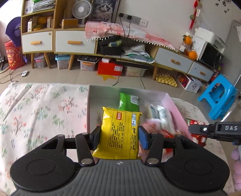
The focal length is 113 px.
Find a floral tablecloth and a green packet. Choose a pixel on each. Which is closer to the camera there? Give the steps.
Floral tablecloth: pixel (38, 108), depth ≈ 23.7 cm
Green packet: pixel (129, 102), depth ≈ 26.7 cm
Depths: 23.7 < 26.7
Closer to the camera: floral tablecloth
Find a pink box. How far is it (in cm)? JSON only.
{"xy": [176, 108], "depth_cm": 30.7}
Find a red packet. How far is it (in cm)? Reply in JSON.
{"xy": [196, 135], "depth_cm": 16.7}
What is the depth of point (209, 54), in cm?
88.3
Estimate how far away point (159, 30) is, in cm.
100.9
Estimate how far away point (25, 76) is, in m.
0.776
